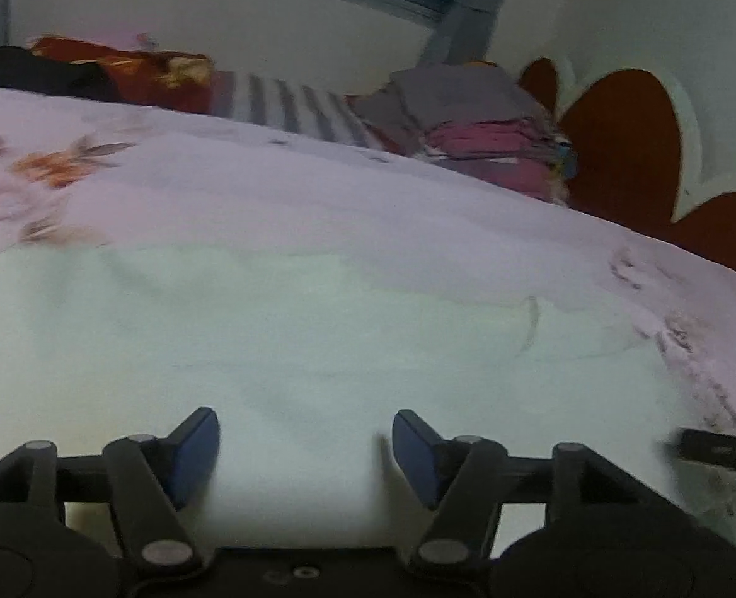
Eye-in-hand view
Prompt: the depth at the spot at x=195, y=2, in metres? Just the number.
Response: 1.358

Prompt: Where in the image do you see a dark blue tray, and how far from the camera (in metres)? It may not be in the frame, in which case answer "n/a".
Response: n/a

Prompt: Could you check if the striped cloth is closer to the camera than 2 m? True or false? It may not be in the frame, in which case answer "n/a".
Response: true

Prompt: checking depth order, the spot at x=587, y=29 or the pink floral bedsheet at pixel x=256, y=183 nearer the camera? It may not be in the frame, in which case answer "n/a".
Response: pink floral bedsheet at pixel x=256, y=183

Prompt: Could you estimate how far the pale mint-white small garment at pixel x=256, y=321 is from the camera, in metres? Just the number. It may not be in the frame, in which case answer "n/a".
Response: 0.210

